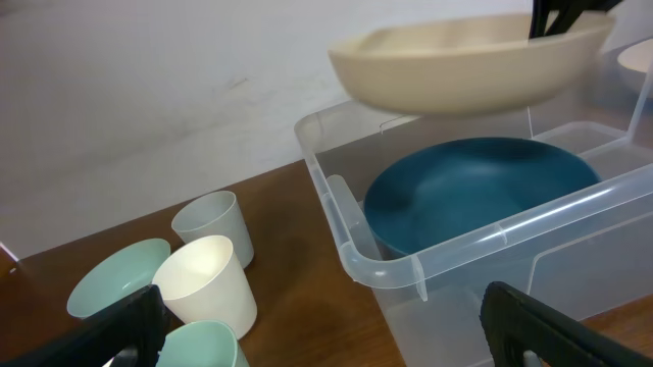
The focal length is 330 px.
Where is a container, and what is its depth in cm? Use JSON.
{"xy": [567, 250], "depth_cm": 18.2}
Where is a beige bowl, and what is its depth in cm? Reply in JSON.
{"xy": [463, 66], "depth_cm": 19.1}
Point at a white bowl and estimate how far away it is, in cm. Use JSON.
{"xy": [636, 57], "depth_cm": 36.3}
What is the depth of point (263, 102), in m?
0.57
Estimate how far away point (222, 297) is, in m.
0.28
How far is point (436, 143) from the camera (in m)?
0.42
